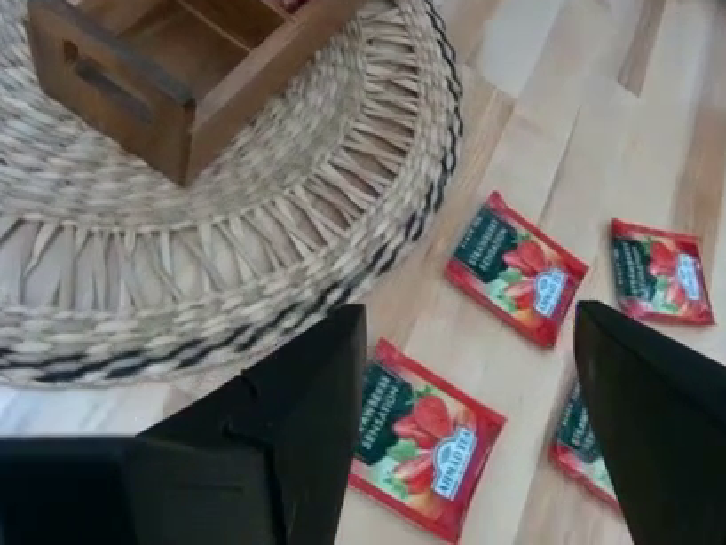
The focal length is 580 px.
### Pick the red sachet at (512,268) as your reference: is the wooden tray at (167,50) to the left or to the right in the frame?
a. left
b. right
a.

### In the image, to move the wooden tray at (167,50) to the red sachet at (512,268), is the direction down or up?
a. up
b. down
b.

